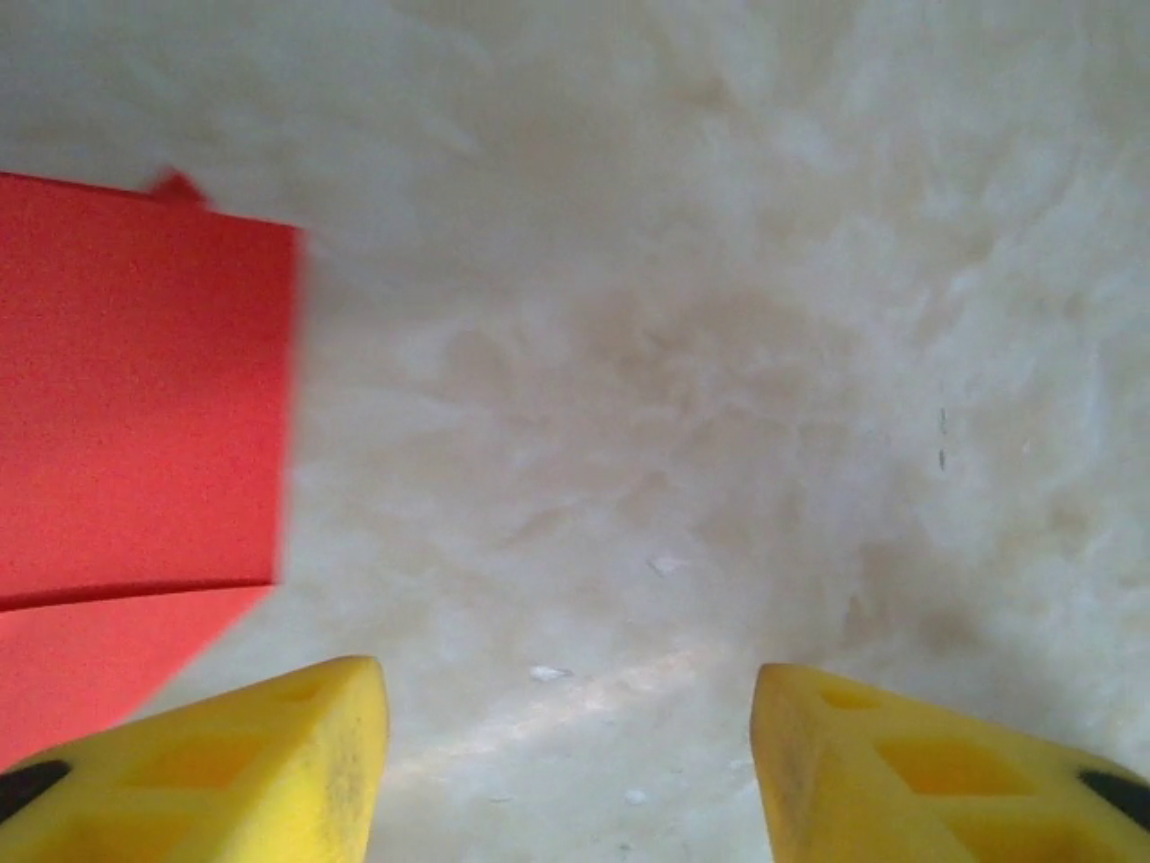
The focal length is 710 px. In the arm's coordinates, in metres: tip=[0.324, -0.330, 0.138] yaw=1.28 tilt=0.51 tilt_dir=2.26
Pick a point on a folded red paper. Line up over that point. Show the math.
Folded red paper: pixel (141, 405)
Where the gripper would land: (443, 538)
Gap right in the image ≈ -0.082 m
Gap up in the image ≈ 0.039 m
Image right, in the arm's axes = (cos(yaw), sin(yaw)) = (cos(1.28), sin(1.28)) = (0.287, 0.958)
Image up, in the arm's axes = (-sin(yaw), cos(yaw)) = (-0.958, 0.287)
Move = gap right · image right + gap up · image up = -0.082 · (0.287, 0.958) + 0.039 · (-0.958, 0.287) = (-0.061, -0.067) m
Target = tip + move = (0.324, -0.330) + (-0.061, -0.067) = (0.263, -0.397) m
Length of the move = √((-0.061)² + (-0.067)²) = 0.091 m
Lined up before moving (within 0.02 m)? 0.091 ≥ 0.02, so no
